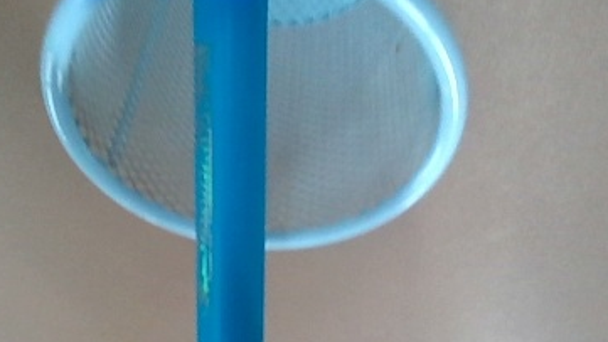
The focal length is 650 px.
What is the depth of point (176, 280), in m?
0.365
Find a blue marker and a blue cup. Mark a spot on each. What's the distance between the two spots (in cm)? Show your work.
Blue marker: pixel (224, 186), depth ≈ 12.2 cm
Blue cup: pixel (410, 133), depth ≈ 16.1 cm
Offset across the image ≈ 4.6 cm
Depth offset = 16.1 − 12.2 = 3.9 cm
Distance = √(offset across the image² + depth offset²) = √(4.6² + 3.9²) = 6.0 cm
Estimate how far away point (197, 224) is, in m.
0.128
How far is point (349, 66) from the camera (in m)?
0.199
